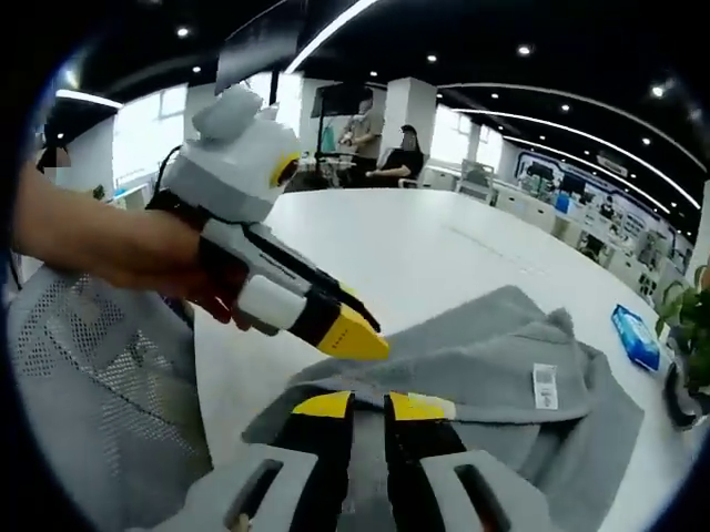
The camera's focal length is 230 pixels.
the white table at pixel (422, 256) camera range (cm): 39.6
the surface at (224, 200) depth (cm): 9.5
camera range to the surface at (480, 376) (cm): 17.7
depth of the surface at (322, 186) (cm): 197.5
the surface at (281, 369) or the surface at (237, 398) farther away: surface at (281, 369)
